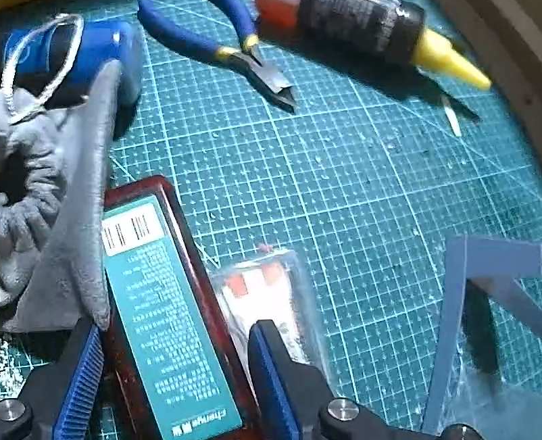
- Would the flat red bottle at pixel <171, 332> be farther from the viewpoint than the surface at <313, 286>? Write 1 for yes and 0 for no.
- 0
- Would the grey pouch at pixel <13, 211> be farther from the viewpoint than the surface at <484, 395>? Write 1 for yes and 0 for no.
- 0
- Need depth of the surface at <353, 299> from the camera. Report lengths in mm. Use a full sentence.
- The z-distance from the camera to the surface at <353, 299> is 161 millimetres.
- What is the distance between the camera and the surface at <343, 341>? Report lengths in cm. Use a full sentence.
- The surface at <343, 341> lies at roughly 15.3 centimetres from the camera.
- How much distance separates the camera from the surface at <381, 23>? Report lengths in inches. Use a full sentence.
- The z-distance from the camera to the surface at <381, 23> is 7.3 inches.
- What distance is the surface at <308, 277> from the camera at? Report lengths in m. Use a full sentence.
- From the viewpoint of this photo, the surface at <308, 277> is 0.161 metres away.
